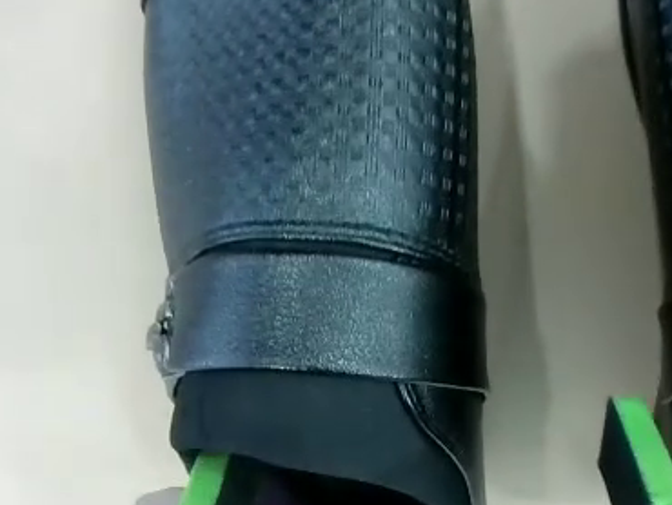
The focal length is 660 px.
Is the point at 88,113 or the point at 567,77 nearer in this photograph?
the point at 567,77

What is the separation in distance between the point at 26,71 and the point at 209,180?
0.391 feet

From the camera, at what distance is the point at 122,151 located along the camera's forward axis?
212 mm

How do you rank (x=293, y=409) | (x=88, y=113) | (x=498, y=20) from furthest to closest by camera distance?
(x=88, y=113) > (x=498, y=20) > (x=293, y=409)

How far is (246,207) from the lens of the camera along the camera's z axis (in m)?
0.129

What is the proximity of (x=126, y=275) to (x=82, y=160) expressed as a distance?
4.4cm

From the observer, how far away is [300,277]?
122 mm

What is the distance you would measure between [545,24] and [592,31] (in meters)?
0.013

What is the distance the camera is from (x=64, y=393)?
0.267 metres

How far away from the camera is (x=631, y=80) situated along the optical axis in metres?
0.165

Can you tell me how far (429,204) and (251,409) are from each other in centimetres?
5.3

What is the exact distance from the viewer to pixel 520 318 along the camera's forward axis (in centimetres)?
20.6

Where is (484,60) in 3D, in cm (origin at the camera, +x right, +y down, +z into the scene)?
(4.0, -5.3, 17.5)

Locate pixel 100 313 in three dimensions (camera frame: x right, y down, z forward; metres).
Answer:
(-0.091, 0.023, 0.243)

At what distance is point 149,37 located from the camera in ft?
0.511

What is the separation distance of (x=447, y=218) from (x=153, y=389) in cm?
16.5

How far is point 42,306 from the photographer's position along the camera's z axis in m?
0.249

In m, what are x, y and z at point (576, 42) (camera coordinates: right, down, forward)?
(0.065, -0.058, 0.167)

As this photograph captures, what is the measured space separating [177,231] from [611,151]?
122mm

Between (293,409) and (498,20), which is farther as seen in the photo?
(498,20)

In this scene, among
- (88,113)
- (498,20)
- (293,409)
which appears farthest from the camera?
(88,113)

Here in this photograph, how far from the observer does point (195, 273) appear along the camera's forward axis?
13.3 centimetres

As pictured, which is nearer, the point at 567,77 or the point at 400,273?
the point at 400,273
